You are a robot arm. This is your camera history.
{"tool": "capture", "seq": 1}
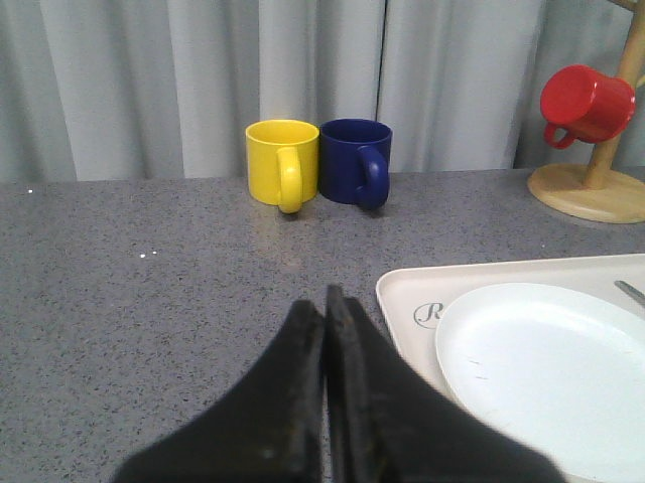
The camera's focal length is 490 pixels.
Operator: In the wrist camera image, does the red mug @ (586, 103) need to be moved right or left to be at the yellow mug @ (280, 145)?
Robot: left
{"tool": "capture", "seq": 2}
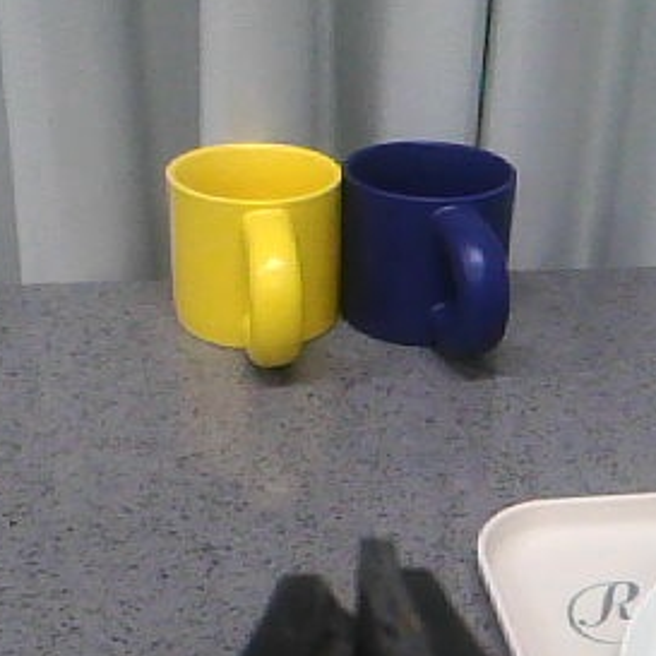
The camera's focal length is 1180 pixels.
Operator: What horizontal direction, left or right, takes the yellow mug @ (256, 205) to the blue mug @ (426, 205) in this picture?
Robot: right
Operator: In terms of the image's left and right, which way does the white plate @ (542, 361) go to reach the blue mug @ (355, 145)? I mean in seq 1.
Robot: left
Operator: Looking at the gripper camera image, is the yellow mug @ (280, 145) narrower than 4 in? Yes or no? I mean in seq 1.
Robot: yes
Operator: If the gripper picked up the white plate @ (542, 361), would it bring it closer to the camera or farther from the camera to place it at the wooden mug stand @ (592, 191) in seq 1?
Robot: farther
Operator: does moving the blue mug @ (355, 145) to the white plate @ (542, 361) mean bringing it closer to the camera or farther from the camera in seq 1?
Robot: closer
